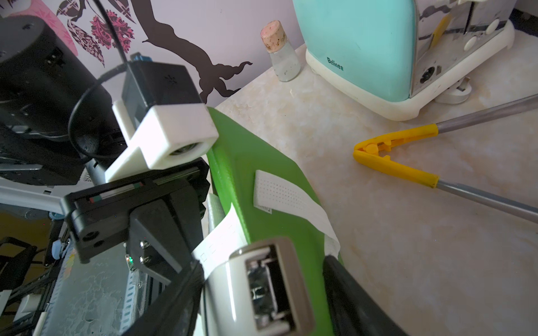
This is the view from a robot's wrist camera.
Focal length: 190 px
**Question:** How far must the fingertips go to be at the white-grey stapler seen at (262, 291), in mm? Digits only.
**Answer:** 36

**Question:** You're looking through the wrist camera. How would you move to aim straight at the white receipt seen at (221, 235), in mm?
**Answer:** 21 left and 15 up

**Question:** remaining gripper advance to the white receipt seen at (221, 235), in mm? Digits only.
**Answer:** 7

